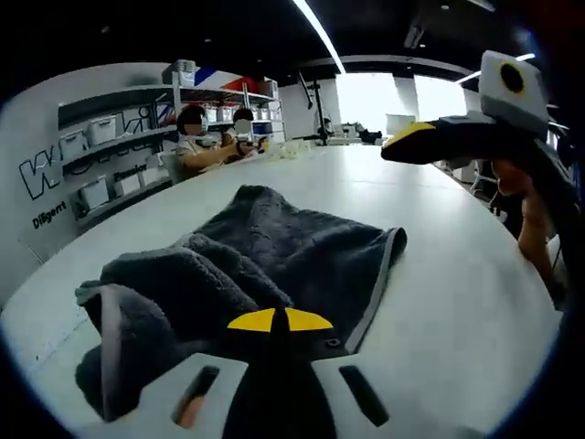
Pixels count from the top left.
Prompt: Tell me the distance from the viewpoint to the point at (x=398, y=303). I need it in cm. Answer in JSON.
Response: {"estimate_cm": 12.7}

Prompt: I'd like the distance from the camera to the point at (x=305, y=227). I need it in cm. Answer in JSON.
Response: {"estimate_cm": 26.6}

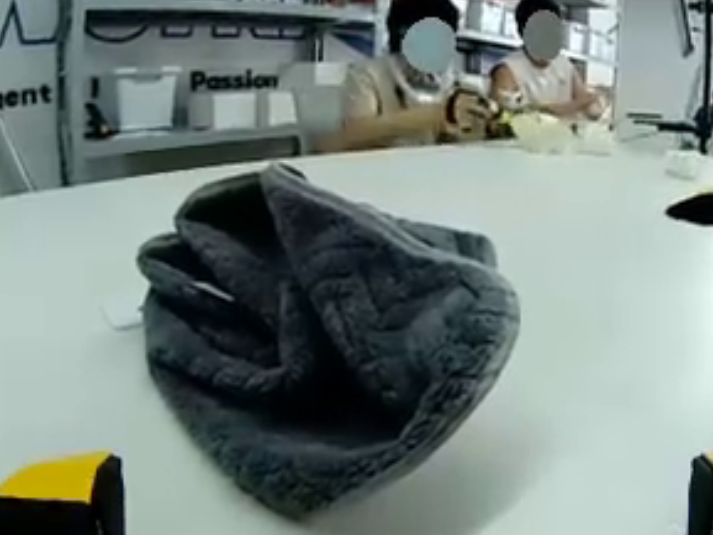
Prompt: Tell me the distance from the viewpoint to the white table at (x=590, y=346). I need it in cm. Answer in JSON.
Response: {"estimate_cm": 28.8}

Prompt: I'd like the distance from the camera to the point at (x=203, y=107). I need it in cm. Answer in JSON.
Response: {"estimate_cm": 211.3}

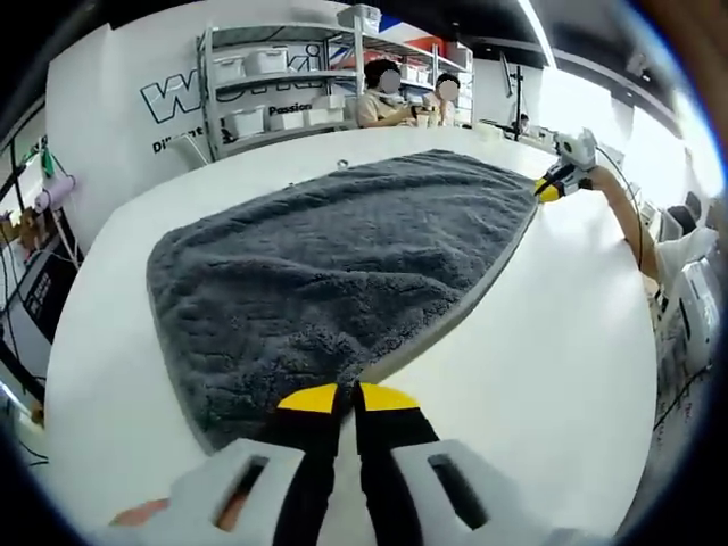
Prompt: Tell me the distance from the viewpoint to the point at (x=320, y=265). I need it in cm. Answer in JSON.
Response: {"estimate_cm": 19.2}

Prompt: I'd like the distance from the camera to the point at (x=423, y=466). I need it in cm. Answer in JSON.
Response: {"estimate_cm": 4.9}

